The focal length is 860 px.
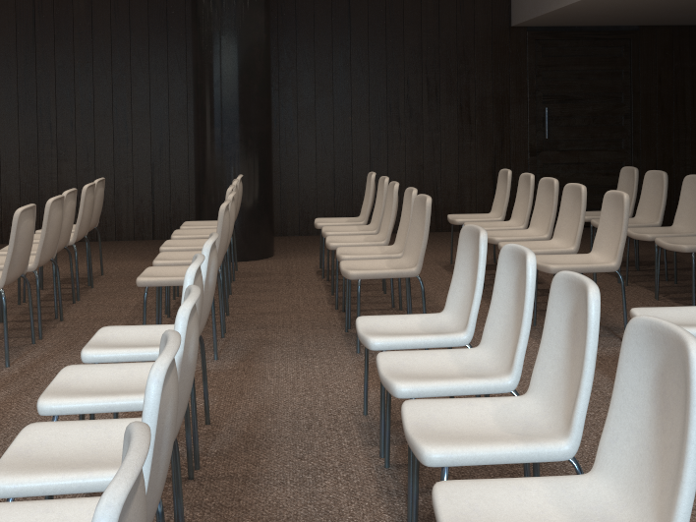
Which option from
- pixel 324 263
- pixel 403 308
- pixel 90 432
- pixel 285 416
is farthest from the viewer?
pixel 324 263

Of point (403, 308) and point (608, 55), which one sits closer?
point (403, 308)

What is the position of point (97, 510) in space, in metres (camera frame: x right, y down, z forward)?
(-0.33, 0.32, 1.17)

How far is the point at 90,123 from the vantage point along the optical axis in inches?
386

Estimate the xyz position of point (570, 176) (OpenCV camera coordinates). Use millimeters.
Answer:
(2711, -1032, 10497)

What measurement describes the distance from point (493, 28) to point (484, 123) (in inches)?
45.3

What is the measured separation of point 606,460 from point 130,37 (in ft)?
28.4

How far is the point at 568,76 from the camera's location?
1032 cm

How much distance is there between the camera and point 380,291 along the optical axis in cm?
697

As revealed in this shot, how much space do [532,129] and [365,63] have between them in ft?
7.14

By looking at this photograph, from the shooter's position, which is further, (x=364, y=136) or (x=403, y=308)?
(x=364, y=136)

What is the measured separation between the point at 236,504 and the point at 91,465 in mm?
958

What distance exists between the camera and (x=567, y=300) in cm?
272

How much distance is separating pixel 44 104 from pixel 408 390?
7.97 m

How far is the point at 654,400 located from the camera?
6.89ft

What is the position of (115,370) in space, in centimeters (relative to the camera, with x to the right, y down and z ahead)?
(-86, 40, 325)

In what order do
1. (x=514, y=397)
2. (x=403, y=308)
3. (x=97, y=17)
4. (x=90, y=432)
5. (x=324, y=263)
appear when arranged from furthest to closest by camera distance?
(x=97, y=17), (x=324, y=263), (x=403, y=308), (x=514, y=397), (x=90, y=432)

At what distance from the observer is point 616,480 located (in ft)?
7.17

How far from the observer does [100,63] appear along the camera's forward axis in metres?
9.70

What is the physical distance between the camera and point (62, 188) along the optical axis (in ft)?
32.4

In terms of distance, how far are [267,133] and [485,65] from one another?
314 cm

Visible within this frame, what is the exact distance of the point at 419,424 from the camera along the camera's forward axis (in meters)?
2.68

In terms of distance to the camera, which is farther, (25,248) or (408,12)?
(408,12)
